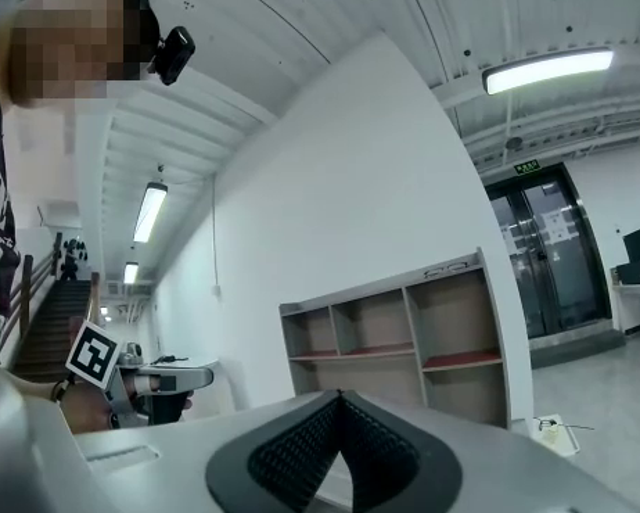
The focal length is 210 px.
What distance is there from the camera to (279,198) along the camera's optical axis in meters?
1.304

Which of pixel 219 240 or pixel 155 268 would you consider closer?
pixel 219 240

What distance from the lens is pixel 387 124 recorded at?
881 mm

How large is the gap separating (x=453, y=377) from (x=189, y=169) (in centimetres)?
271.7

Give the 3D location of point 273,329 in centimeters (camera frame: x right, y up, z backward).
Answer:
(-28.7, -43.1, -120.6)

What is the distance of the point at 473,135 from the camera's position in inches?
69.40

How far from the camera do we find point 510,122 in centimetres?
142.9

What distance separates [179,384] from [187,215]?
2.964 meters

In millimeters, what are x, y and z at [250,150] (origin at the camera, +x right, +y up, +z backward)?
(-586, 885, -1673)

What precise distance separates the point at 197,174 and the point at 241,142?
690mm

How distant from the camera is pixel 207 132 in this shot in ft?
5.587

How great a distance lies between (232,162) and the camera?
187.6cm

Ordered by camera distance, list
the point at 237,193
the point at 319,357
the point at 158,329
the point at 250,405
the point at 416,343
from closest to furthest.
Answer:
the point at 416,343, the point at 319,357, the point at 250,405, the point at 237,193, the point at 158,329

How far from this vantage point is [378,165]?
0.881 meters

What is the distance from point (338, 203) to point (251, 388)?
1391 mm

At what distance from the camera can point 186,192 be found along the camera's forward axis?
231.0 cm

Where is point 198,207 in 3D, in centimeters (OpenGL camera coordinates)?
(-141.5, 60.0, -233.2)

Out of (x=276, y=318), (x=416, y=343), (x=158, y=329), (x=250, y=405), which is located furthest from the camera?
(x=158, y=329)

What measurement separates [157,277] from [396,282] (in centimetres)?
491.9

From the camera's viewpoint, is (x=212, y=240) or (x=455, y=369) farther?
(x=212, y=240)

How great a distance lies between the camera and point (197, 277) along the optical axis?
83.79 inches

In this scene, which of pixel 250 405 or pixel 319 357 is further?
pixel 250 405

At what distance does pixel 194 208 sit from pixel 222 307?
1.460 metres
